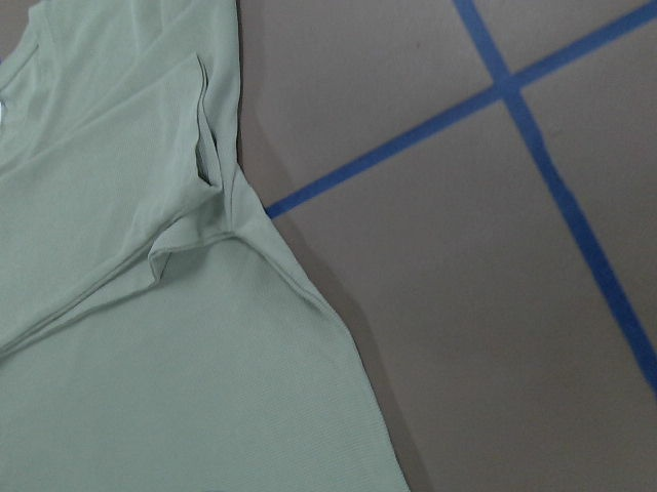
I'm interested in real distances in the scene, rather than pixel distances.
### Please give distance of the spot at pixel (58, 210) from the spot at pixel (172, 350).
17.3 cm

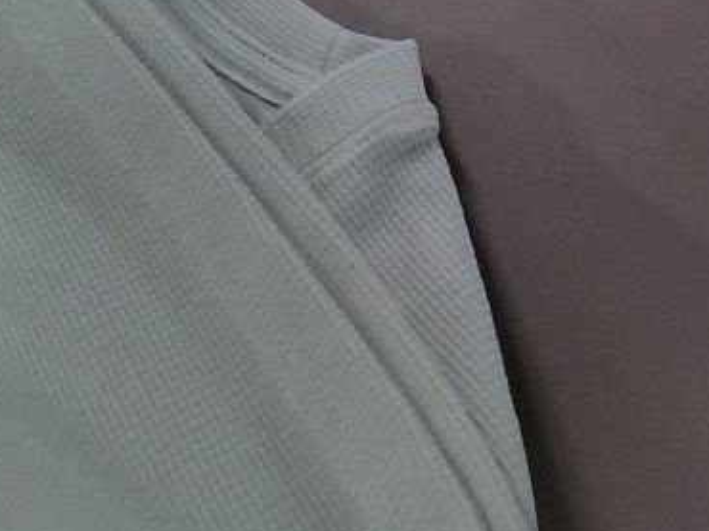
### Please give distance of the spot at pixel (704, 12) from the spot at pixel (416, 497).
13.1 cm

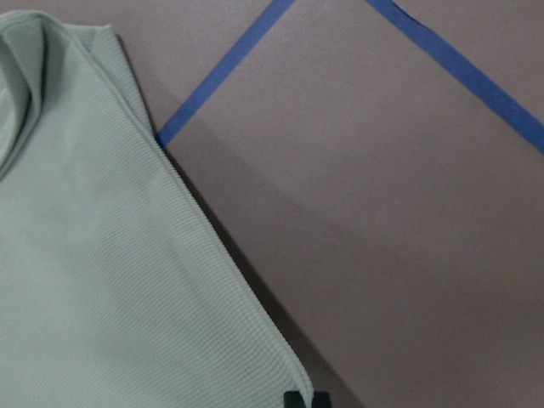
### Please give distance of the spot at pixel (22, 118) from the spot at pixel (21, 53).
4.2 cm

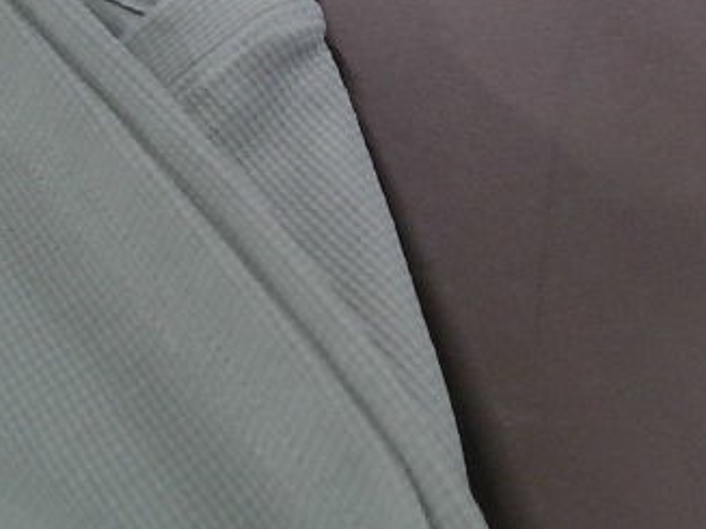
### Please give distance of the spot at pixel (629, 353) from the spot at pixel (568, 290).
1.8 cm

